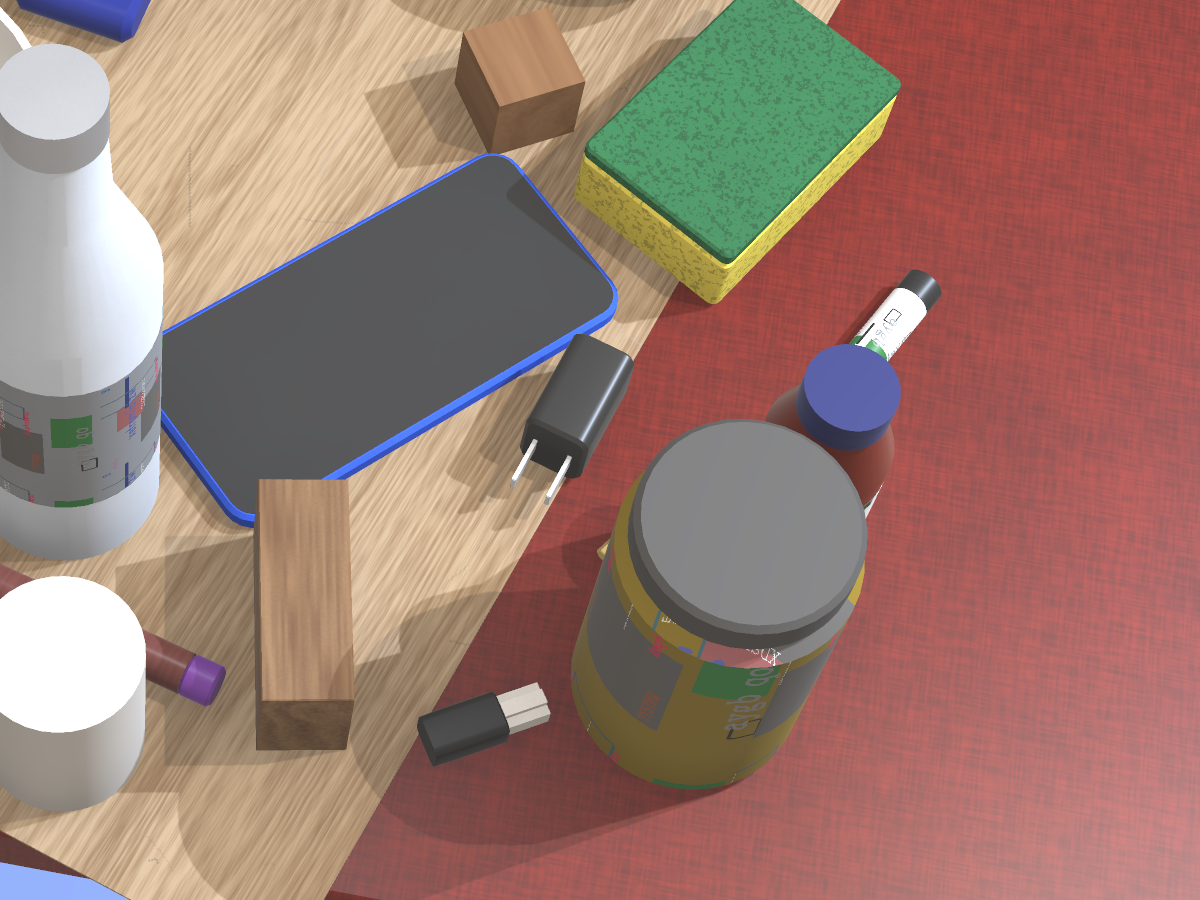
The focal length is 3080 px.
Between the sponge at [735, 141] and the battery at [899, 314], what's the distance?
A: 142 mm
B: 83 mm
B
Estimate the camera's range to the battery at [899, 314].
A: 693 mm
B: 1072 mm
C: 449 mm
B
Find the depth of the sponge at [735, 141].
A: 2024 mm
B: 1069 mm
B
